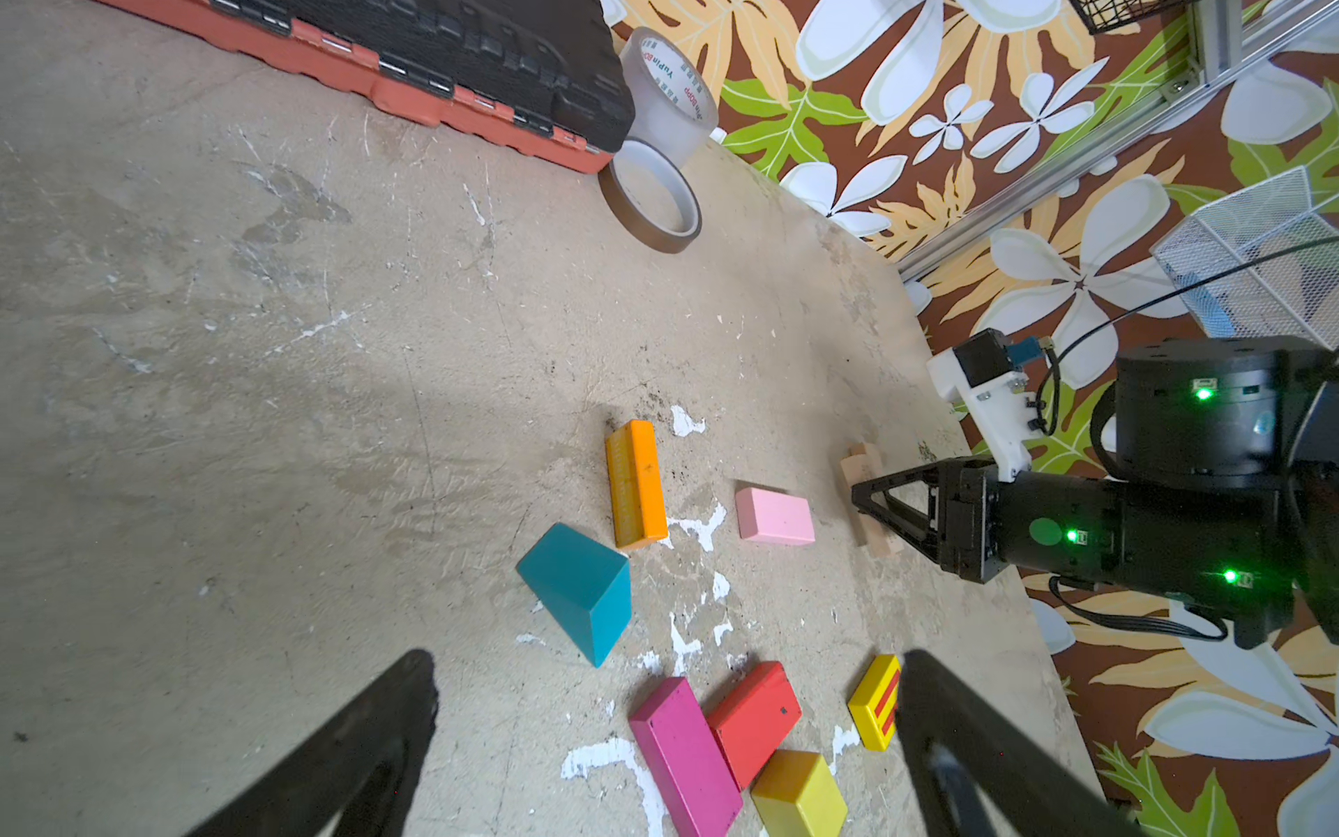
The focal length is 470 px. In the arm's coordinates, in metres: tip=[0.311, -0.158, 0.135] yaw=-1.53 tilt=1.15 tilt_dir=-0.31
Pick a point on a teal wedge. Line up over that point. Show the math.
Teal wedge: at (579, 590)
Spot straight below the gripper: (459, 707)
Gap right in the image: about 0.034 m
Gap up in the image: about 0.041 m
Image right, in the arm's axes = (cos(yaw), sin(yaw)) = (cos(-1.53), sin(-1.53)) = (0.041, -0.999)
Image up, in the arm's axes = (-sin(yaw), cos(yaw)) = (0.999, 0.041)
Move = gap right * image right + gap up * image up = 0.034 * (0.041, -0.999) + 0.041 * (0.999, 0.041) = (0.042, -0.032) m
Goal = tip + move = (0.311, -0.158) + (0.042, -0.032) = (0.353, -0.190) m
Distance to move = sqrt(0.042^2 + (-0.032)^2) = 0.053 m
Lined up already (within 0.02 m)? 0.053 >= 0.02, so no
